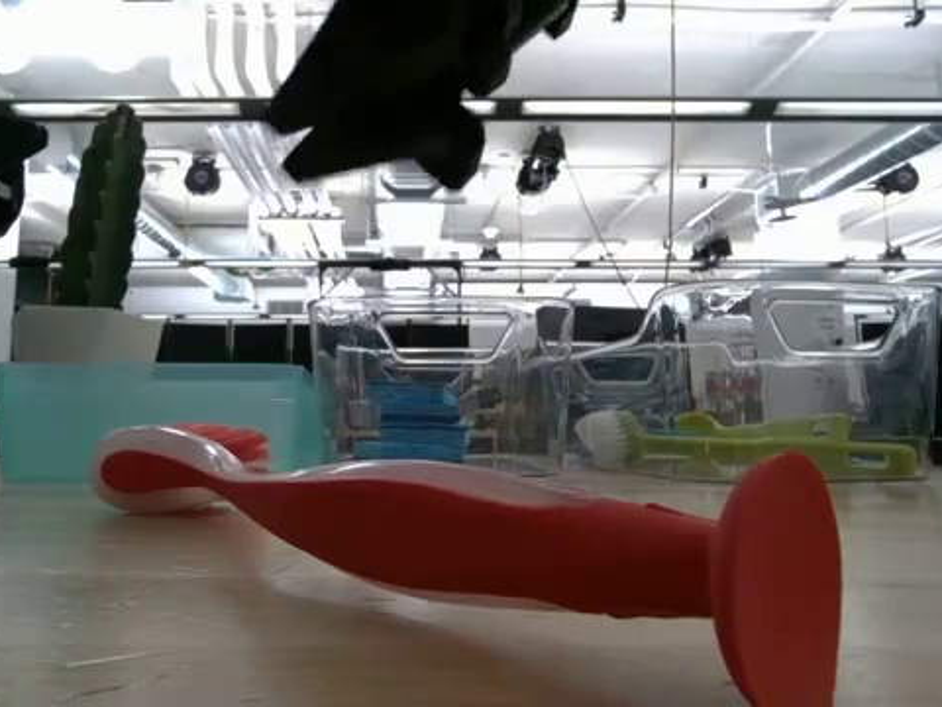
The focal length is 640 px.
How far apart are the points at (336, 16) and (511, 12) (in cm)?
6.8
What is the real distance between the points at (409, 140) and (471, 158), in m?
0.055
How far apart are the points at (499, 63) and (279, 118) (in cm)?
10.0
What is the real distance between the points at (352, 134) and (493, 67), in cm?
6.6
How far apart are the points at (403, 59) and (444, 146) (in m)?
0.069
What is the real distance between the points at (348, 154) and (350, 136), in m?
0.009
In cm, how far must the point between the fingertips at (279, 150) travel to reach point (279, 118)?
2.1
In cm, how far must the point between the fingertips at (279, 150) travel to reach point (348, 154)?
3.2
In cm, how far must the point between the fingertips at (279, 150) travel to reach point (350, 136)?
3.7
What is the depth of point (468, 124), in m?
0.321
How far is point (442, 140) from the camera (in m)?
0.289
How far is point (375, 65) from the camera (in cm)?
23.0
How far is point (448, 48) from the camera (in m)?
0.232
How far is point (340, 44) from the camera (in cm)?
23.6
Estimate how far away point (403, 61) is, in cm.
23.0
